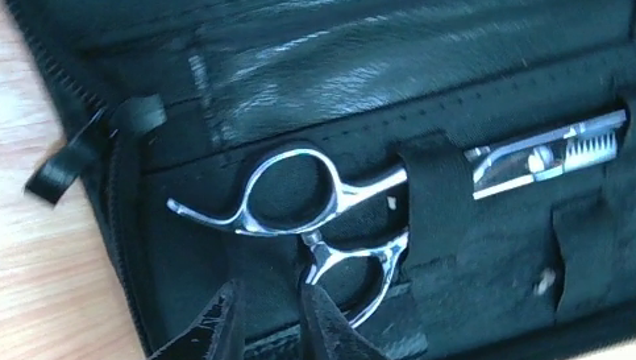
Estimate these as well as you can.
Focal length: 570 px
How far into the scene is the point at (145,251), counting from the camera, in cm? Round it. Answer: 15
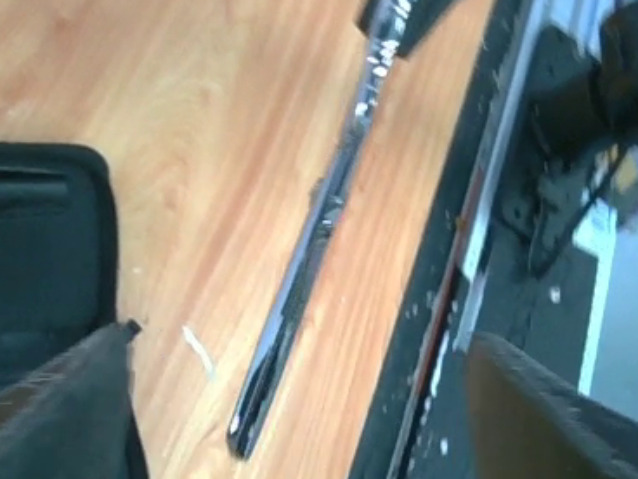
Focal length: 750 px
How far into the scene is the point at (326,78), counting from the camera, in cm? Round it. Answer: 51
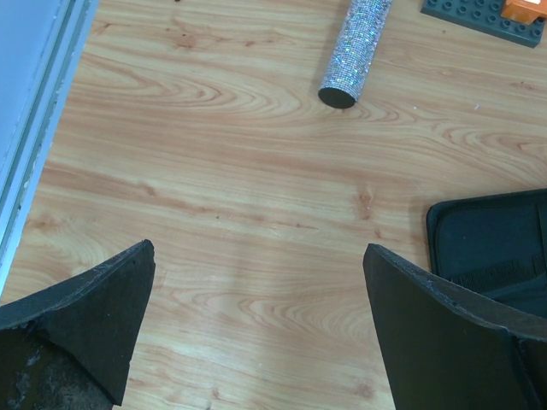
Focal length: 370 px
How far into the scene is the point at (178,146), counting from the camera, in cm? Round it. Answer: 37
